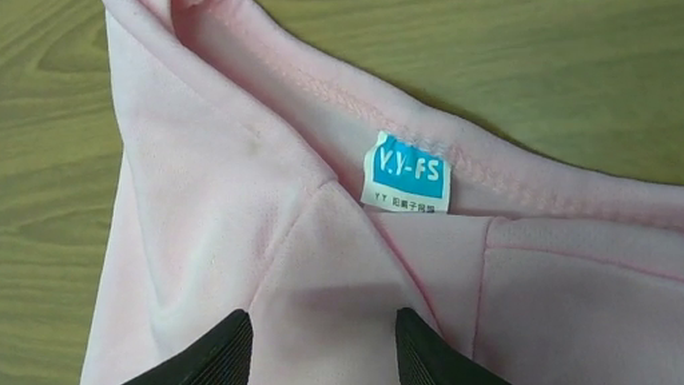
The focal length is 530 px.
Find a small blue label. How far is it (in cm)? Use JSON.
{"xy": [408, 169], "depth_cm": 13.4}
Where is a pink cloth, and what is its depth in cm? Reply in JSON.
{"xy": [607, 292], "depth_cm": 11.8}
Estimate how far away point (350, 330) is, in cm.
15.0
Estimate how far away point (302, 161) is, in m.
0.139
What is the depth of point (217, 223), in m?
0.157
